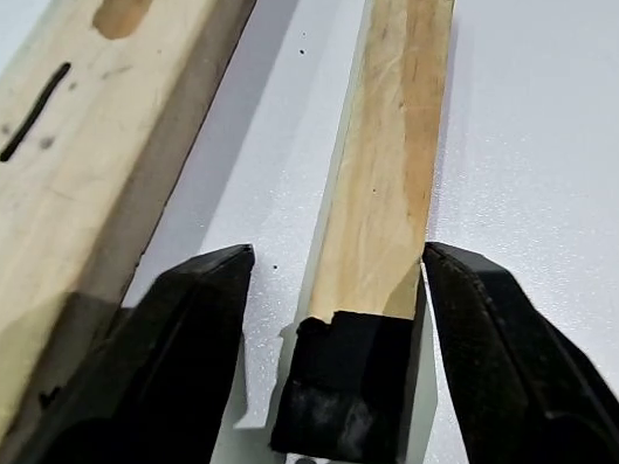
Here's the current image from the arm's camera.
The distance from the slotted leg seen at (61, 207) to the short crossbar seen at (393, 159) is 8.5 centimeters.
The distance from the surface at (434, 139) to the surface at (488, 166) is 2.7 centimeters.
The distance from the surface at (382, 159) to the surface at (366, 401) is 6.5 centimeters.
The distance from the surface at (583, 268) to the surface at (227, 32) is 13.8 centimeters.
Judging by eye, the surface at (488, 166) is 11.7 centimeters from the camera.
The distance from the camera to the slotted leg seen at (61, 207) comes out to 8.7 centimeters.
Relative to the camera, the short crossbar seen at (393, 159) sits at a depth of 10.2 centimeters.
